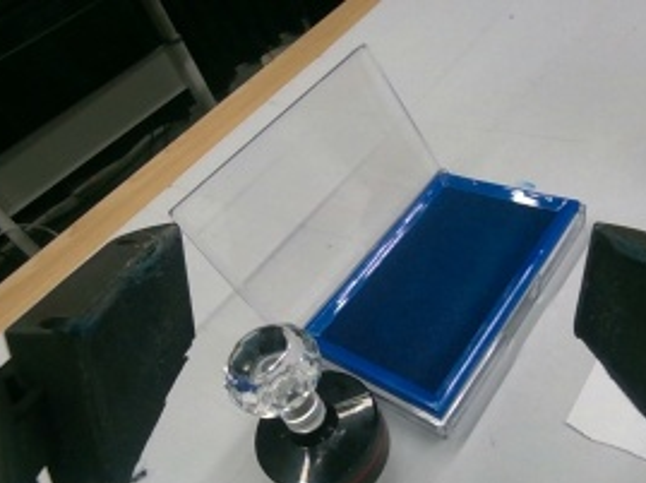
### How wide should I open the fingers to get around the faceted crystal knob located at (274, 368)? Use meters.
0.031 m.

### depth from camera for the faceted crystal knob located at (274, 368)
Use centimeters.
17.1 cm.

